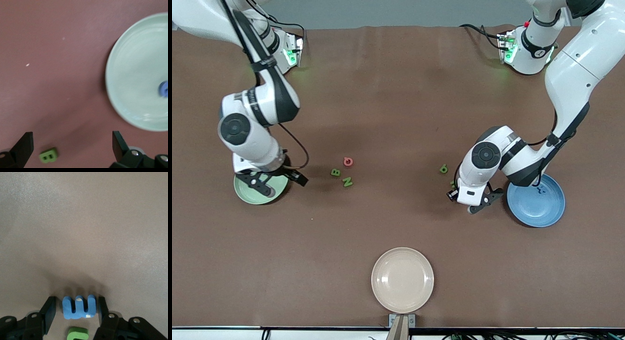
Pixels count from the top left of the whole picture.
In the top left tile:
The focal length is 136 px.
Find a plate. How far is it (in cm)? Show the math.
Position in the image: (126, 62)
Edge pixels: (148, 16), (148, 130)
Size in the image = 130 − 16 = 114 px
Physical size ≈ 19.1 cm
Depth = focal length × physical size / size in the image = 136 × 19.1 / 114 = 22.8 cm
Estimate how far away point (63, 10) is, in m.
0.236
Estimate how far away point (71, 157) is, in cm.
27.5
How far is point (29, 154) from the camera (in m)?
0.138
